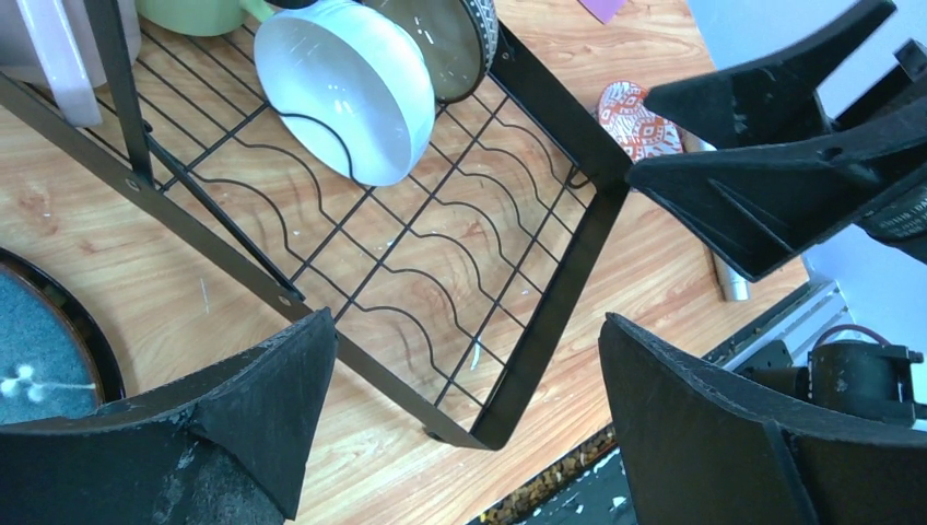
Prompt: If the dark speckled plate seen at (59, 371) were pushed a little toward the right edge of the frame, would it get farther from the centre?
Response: no

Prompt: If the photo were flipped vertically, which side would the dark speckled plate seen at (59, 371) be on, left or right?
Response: left

